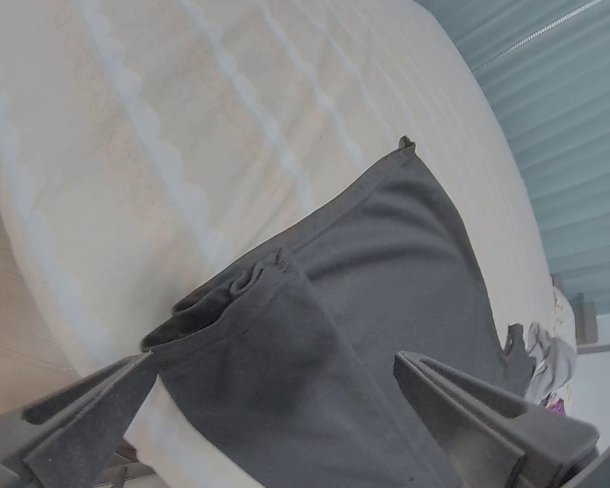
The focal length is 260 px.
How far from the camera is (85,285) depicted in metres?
0.10

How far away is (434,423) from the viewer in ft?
0.23

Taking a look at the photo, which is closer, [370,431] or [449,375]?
[449,375]

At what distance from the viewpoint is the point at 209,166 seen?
14.0 cm

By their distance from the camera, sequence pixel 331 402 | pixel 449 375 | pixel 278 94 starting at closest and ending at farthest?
pixel 449 375, pixel 331 402, pixel 278 94

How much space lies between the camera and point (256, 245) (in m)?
0.15

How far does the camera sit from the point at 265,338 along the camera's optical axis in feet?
0.45

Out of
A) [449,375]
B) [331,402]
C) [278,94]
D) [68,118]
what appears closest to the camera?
[449,375]

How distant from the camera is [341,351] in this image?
162 mm

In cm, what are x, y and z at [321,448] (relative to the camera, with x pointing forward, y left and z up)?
(13.9, -1.3, -12.7)

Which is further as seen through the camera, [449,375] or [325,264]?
[325,264]

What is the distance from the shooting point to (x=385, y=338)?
196 mm

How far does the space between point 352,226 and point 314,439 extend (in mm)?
146

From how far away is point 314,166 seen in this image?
7.45 inches

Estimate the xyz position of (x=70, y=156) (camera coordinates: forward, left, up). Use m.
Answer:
(0.096, 0.117, 0.043)

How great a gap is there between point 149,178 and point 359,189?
0.15m

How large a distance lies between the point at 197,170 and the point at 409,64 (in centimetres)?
44.4

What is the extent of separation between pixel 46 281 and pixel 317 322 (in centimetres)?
14.7

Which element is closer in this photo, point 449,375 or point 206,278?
point 449,375

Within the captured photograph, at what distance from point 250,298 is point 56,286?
0.320 ft

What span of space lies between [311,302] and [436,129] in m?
0.36

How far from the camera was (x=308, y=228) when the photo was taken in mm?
171

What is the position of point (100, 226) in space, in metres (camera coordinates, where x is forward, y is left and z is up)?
(0.102, 0.097, 0.008)
